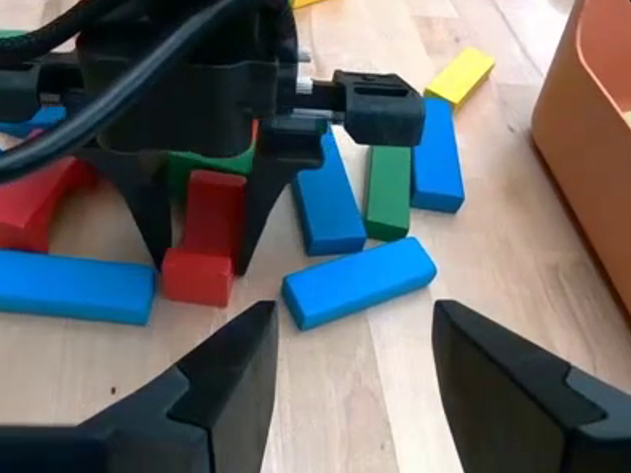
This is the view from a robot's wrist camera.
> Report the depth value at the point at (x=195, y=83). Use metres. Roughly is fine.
0.14m
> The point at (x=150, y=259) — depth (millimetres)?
251mm
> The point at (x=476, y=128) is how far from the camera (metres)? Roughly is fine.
0.35m
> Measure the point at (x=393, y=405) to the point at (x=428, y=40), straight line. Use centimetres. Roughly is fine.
31cm
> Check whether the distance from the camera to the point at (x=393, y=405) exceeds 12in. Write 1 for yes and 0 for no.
0
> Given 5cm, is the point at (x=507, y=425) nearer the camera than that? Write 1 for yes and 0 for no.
0
